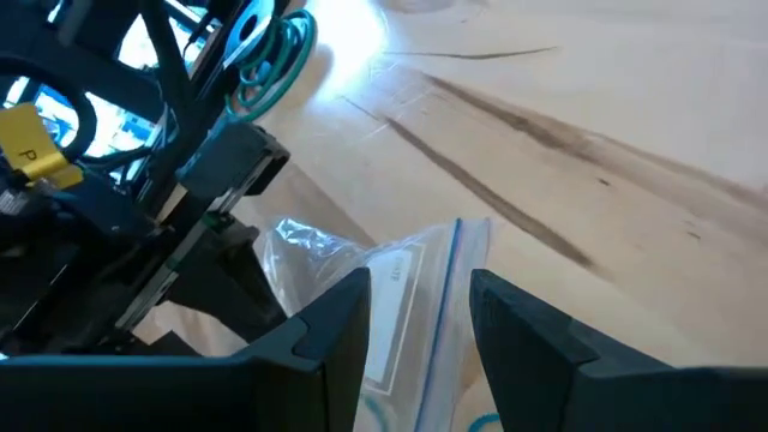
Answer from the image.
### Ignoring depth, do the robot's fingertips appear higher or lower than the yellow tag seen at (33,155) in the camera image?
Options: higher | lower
lower

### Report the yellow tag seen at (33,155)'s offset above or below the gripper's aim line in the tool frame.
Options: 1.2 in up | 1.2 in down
1.2 in up

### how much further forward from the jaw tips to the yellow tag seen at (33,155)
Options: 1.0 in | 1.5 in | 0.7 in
1.5 in

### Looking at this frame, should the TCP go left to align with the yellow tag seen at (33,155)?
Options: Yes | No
Yes

